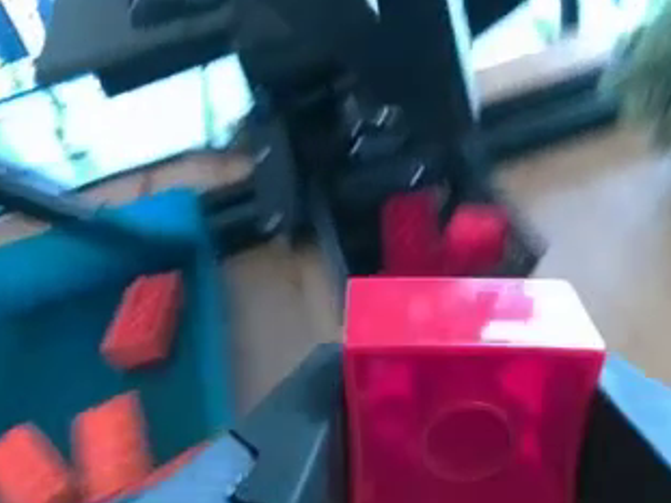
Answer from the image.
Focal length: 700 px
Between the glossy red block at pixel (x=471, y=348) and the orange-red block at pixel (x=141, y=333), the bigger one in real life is the orange-red block.
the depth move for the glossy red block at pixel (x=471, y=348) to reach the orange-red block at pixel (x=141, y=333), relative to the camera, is farther
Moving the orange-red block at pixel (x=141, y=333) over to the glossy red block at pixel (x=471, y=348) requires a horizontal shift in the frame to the right.
